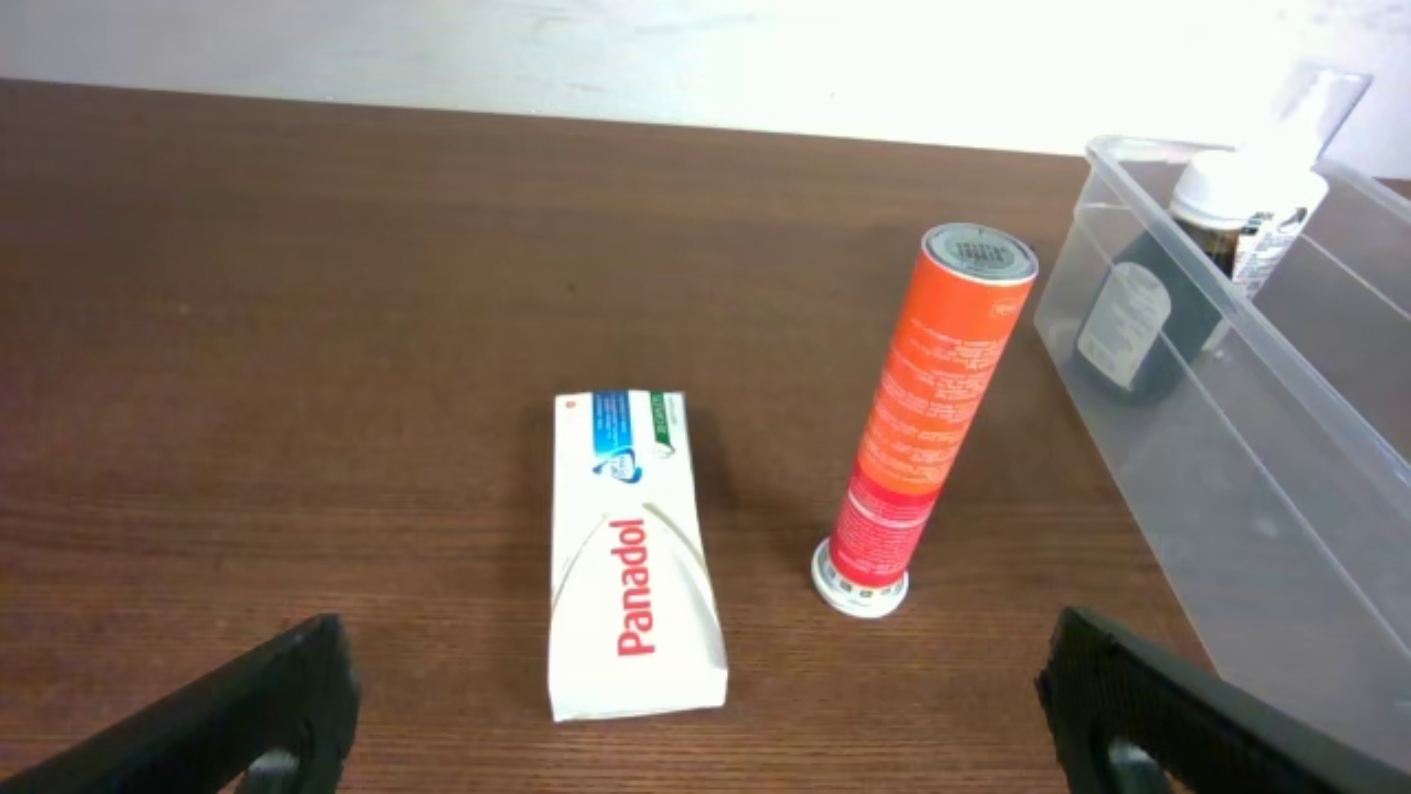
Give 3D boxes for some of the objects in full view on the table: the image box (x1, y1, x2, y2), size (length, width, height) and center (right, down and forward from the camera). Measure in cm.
1. white Panadol box: [549, 390, 728, 721], [11.8, 4.9, 3.0], [-2.7, 5.0, 24.8] cm

